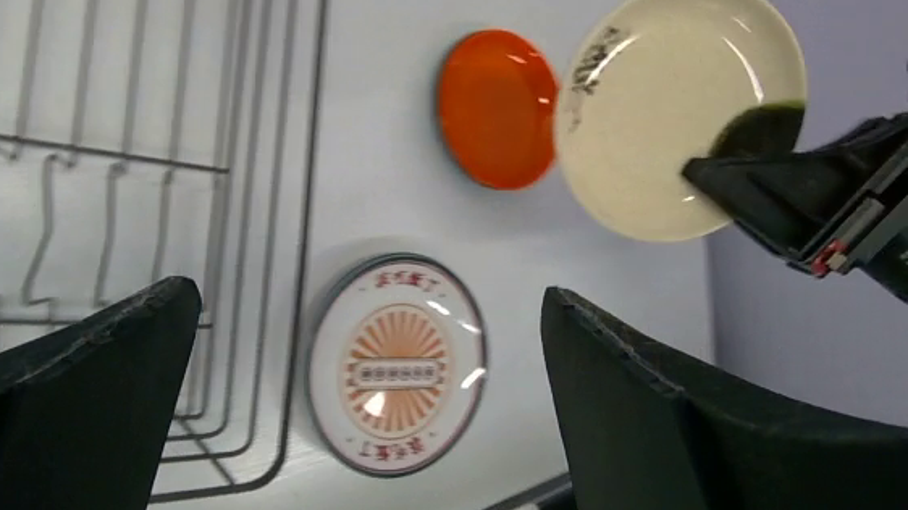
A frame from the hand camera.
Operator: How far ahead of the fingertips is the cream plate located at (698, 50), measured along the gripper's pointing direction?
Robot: 23.5 cm forward.
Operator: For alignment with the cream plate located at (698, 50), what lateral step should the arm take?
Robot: 18.5 cm to the right, roughly.
